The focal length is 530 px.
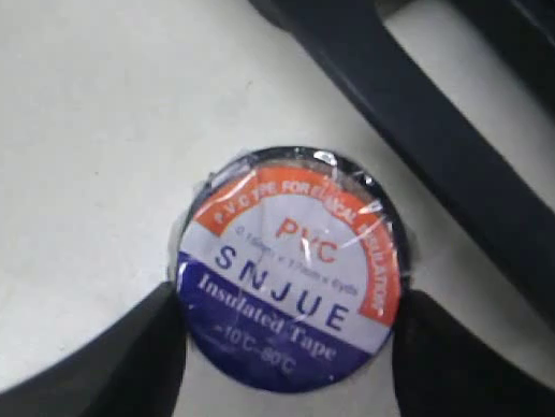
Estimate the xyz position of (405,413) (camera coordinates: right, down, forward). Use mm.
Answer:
(26, 42, 111)

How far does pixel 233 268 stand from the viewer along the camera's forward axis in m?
0.107

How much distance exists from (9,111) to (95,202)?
0.112 feet

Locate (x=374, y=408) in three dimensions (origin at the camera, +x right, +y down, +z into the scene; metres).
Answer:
(0.024, 0.050, 0.134)

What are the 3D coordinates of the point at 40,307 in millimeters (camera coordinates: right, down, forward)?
(-60, 25, 137)

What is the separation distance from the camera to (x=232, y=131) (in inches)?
5.50

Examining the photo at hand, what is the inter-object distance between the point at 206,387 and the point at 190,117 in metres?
0.069

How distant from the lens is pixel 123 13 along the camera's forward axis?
144 mm

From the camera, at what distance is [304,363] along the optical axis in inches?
4.13

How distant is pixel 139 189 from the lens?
139 mm

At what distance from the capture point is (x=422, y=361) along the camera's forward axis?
10.0 centimetres

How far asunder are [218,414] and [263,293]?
4.6cm

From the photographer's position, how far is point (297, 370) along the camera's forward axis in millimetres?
105

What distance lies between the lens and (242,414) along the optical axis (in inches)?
5.27

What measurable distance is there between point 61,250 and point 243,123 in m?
0.058

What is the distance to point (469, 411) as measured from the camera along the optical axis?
3.09 inches

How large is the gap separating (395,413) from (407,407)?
0.089 feet

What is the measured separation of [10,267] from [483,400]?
0.383ft
